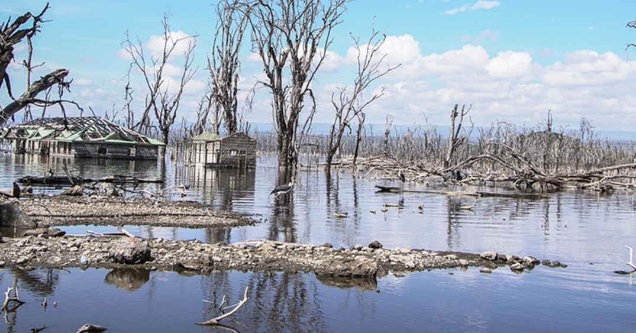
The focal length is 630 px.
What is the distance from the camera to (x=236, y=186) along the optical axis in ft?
94.1

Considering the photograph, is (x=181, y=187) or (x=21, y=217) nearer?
(x=21, y=217)

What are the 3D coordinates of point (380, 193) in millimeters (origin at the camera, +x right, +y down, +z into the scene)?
(2737, 1161, 27407)

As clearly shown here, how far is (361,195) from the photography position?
26266mm

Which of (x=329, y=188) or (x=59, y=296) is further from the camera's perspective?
(x=329, y=188)

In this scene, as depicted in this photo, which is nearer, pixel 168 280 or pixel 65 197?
pixel 168 280

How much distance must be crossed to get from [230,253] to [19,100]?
40.0 ft

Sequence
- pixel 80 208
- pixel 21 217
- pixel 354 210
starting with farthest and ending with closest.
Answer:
pixel 354 210 > pixel 80 208 > pixel 21 217

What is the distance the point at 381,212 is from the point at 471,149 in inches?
2206

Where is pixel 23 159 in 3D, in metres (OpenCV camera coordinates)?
(-23.49, -0.57, 49.99)

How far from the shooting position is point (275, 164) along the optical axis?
5615cm

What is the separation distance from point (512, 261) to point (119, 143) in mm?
48347

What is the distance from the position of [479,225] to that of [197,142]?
3433 cm

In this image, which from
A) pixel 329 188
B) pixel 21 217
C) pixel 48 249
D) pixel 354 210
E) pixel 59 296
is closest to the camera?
pixel 59 296

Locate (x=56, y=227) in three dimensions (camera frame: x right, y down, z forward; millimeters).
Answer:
(-5752, 1340, 13811)

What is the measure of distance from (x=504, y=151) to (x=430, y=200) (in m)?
25.9

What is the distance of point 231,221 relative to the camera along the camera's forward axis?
52.2ft

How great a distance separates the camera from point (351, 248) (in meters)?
12.6

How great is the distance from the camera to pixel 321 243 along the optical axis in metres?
13.2

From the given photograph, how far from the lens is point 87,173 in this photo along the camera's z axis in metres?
33.6

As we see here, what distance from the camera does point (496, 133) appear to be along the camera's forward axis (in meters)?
57.5

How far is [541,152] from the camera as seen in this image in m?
46.3

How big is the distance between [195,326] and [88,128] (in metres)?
52.3
